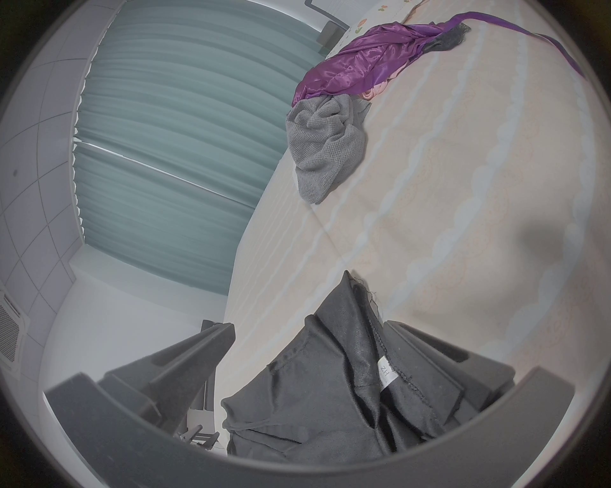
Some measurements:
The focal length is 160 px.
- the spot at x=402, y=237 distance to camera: 5.4 inches
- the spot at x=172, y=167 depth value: 45.8 inches
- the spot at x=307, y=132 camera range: 9.5 inches
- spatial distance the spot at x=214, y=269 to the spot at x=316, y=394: 91.4 inches
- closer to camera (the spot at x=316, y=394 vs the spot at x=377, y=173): the spot at x=316, y=394
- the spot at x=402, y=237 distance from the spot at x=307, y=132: 8.9 inches
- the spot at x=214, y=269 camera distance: 81.7 inches
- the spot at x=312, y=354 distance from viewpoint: 6.7 inches
